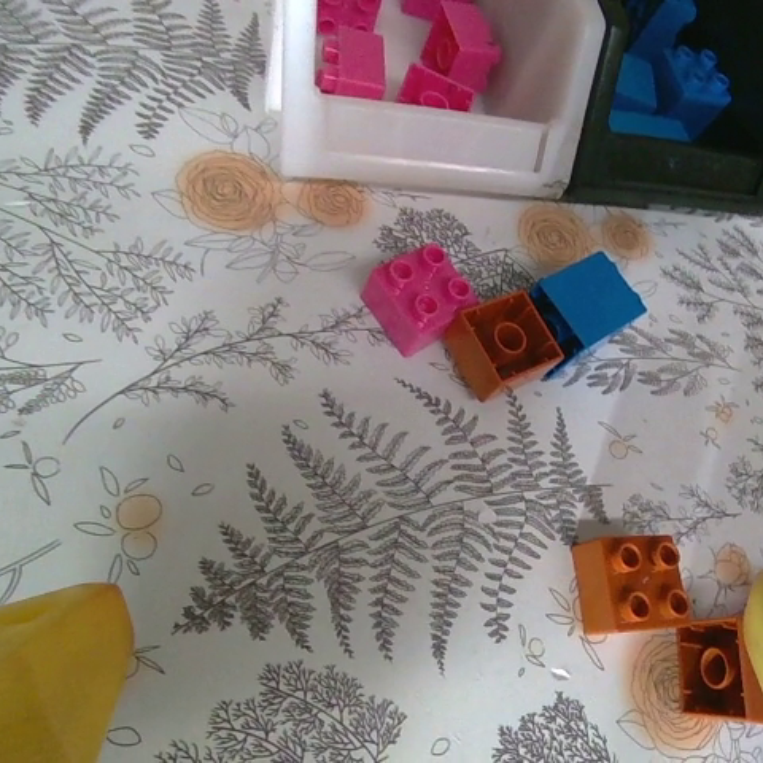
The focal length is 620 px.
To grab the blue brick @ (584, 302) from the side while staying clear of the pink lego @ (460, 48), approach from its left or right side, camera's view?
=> Right.
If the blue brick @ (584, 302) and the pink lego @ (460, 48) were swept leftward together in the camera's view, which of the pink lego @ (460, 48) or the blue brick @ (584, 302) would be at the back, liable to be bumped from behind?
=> The blue brick.
